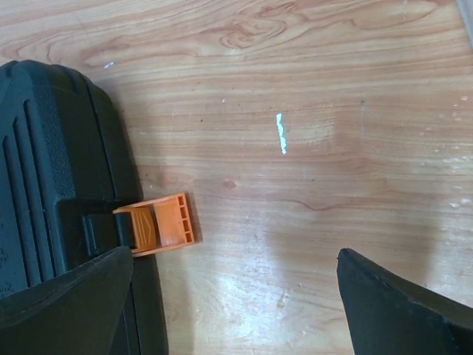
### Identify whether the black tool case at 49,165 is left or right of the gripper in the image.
From what I can see, left.

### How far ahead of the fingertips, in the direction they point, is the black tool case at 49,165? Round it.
3 in forward.

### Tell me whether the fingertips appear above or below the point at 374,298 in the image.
In the image, the fingertips are above the point at 374,298.

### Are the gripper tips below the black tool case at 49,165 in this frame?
Yes.

